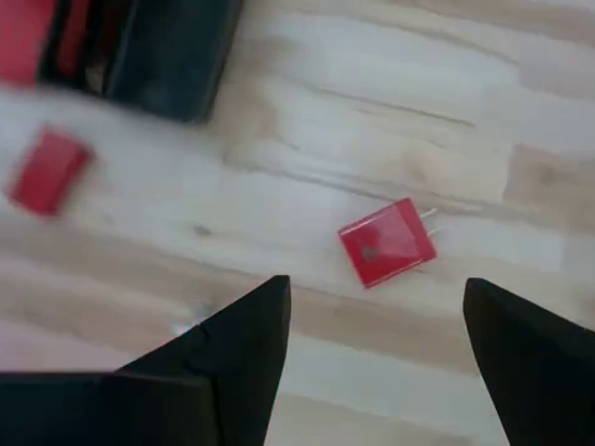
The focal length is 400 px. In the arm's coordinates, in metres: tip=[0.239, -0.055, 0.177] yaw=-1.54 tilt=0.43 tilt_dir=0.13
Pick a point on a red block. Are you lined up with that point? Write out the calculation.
Red block: pixel (387, 242)
Where the gripper would land: (369, 270)
Offset right in the picture ~ 0.013 m
Offset up in the picture ~ 0.020 m
Picture right, in the arm's axes = (cos(yaw), sin(yaw)) = (cos(-1.54), sin(-1.54)) = (0.031, -1.000)
Picture up, in the arm's axes = (-sin(yaw), cos(yaw)) = (1.000, 0.031)
Move = offset right * picture right + offset up * picture up = 0.013 * (0.031, -1.000) + 0.020 * (1.000, 0.031) = (0.020, -0.012) m
New position = tip + move = (0.239, -0.055) + (0.020, -0.012) = (0.259, -0.067) m
Length of the move = sqrt(0.020**2 + (-0.012)**2) = 0.023 m
Lined up (within 0.02 m)? 0.023 >= 0.02, so no
